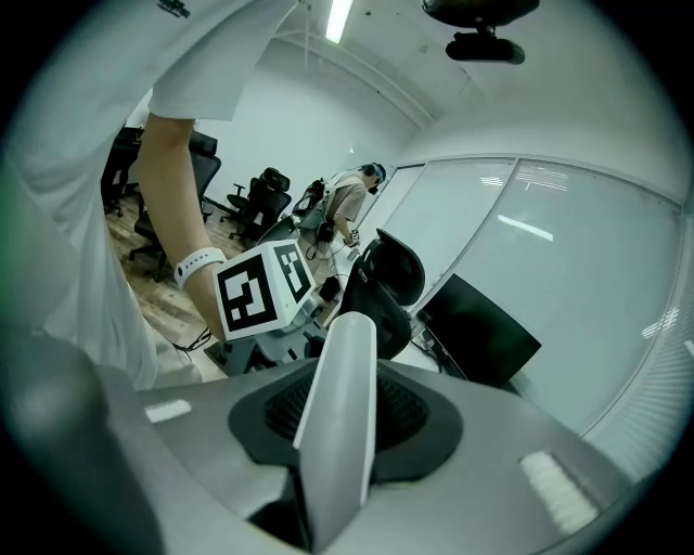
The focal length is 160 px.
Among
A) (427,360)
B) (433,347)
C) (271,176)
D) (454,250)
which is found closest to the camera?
(427,360)

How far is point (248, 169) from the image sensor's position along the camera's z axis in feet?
7.700

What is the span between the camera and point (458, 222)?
1173mm

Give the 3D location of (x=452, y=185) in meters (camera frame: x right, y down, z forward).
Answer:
(1.058, -0.936, 1.344)

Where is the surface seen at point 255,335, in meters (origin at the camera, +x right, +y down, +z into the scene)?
(-0.073, 0.045, 0.118)

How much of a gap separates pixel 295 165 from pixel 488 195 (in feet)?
9.308

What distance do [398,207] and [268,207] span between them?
5.496ft

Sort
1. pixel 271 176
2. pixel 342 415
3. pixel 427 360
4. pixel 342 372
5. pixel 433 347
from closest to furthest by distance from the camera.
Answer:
pixel 342 415 → pixel 342 372 → pixel 427 360 → pixel 433 347 → pixel 271 176

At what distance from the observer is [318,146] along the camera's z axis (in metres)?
2.394

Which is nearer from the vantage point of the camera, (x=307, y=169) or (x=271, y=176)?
(x=271, y=176)

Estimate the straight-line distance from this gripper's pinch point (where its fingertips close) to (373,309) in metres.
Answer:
0.424

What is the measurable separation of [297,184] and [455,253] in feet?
8.878

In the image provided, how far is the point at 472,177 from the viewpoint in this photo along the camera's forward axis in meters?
1.153

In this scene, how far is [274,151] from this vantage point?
7.570 feet

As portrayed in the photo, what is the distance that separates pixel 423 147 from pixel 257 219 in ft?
8.728

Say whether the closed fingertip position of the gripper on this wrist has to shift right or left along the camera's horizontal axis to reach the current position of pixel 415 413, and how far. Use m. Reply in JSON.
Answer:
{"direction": "right", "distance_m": 0.037}

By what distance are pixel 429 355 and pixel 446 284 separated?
44.0 cm

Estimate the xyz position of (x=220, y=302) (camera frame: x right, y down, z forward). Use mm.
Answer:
(-108, 20, 120)

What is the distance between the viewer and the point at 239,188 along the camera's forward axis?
226.2 centimetres

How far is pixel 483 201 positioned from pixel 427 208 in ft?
1.977

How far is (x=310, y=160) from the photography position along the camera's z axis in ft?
8.124

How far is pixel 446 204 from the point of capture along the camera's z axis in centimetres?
135.1

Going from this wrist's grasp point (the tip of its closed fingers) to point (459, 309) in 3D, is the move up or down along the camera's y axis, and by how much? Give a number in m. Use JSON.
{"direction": "down", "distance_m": 0.113}

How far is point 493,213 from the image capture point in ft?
2.999

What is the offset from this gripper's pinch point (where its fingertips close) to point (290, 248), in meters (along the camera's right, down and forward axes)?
(-0.047, -0.082, 0.044)

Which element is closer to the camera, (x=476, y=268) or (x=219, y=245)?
(x=476, y=268)

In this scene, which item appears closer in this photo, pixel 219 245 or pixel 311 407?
pixel 311 407
